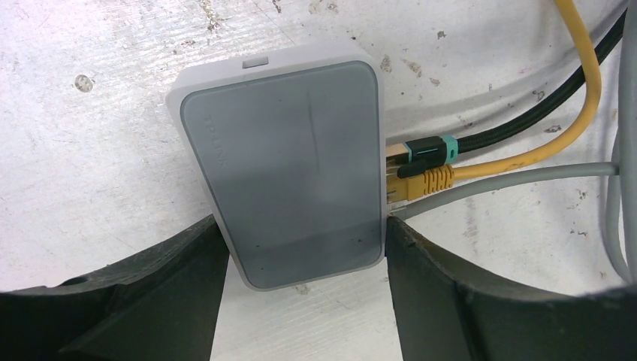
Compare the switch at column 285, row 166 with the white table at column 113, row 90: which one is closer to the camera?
switch
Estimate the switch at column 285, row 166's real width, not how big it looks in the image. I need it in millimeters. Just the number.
68
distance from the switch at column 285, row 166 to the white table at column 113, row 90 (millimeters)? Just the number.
88
